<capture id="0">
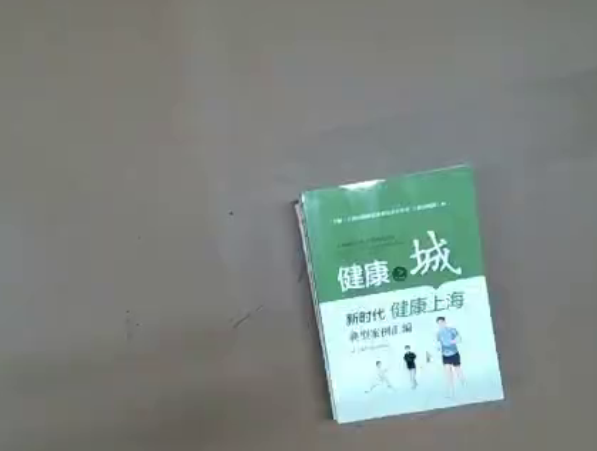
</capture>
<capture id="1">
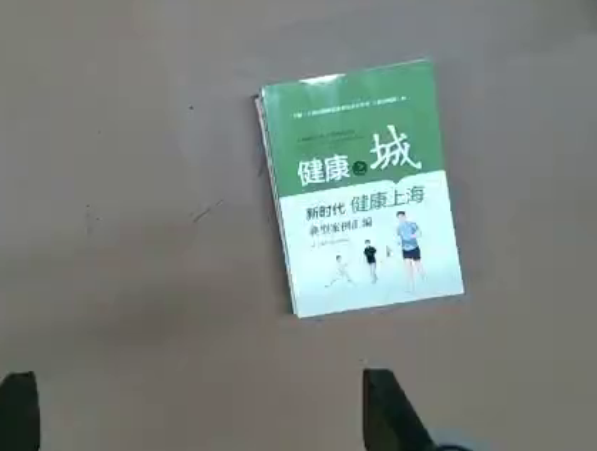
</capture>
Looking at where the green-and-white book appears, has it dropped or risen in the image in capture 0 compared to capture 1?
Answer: Dropped
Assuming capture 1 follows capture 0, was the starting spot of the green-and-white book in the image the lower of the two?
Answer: Yes
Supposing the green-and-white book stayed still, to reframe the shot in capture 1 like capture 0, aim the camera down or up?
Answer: Up
